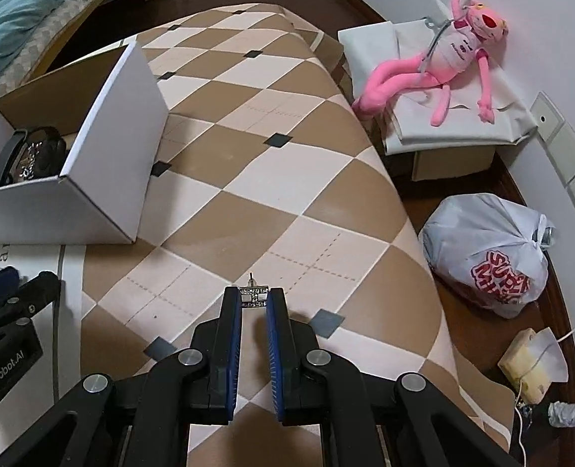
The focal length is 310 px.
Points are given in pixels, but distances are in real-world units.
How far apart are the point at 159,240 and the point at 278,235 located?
0.070 meters

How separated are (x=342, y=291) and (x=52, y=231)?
0.574 feet

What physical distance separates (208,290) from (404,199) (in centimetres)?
60.6

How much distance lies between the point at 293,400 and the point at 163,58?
324 mm

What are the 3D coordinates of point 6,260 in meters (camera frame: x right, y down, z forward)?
(-0.219, 0.025, 0.168)

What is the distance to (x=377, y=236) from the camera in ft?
0.514

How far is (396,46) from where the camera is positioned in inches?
25.04

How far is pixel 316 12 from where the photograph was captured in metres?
1.150

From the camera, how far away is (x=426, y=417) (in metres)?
0.056

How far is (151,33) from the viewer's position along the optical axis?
30.3cm

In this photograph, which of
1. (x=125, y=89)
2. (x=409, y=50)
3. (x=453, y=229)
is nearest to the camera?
(x=125, y=89)

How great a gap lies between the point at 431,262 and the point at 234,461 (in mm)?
550

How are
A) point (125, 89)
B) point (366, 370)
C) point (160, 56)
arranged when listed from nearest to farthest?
1. point (366, 370)
2. point (125, 89)
3. point (160, 56)

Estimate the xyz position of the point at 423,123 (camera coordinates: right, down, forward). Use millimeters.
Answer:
(261, -201, 515)

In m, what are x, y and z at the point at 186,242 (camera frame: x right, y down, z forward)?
(-0.057, 0.006, 0.167)

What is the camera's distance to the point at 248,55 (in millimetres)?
250

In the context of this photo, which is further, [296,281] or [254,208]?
[254,208]

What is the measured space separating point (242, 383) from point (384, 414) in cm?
8.2

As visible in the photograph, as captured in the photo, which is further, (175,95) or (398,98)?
(398,98)

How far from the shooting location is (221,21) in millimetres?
295

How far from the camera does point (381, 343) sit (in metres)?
0.130

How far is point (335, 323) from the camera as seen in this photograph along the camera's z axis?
0.139 m

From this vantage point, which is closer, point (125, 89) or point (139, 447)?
point (139, 447)
